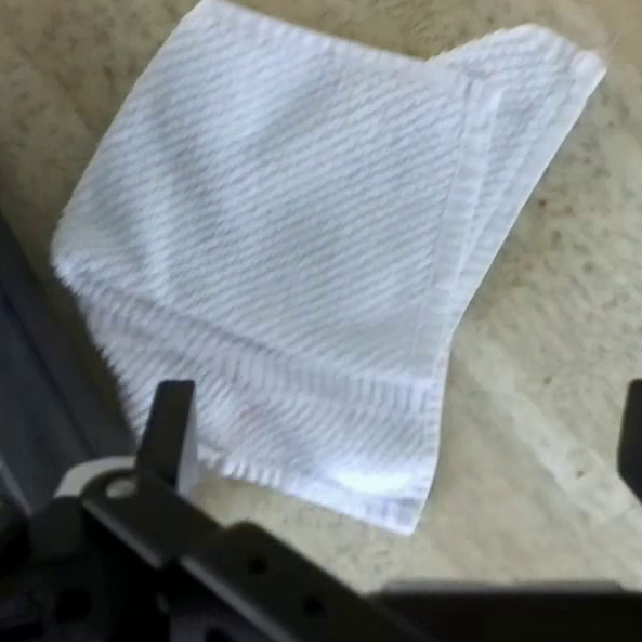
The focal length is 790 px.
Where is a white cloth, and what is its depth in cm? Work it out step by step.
Pixel: (317, 166)
Edges: (202, 459), (372, 49)
Size in the image = √((372 − 202)² + (459 − 49)²) = 444 px
Real size ≈ 19.1 cm
Distance = focal length × real size / size in the image = 790 × 19.1 / 444 = 34.0 cm
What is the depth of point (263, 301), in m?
0.335
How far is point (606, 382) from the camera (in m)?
0.344
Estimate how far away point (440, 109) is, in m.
0.313
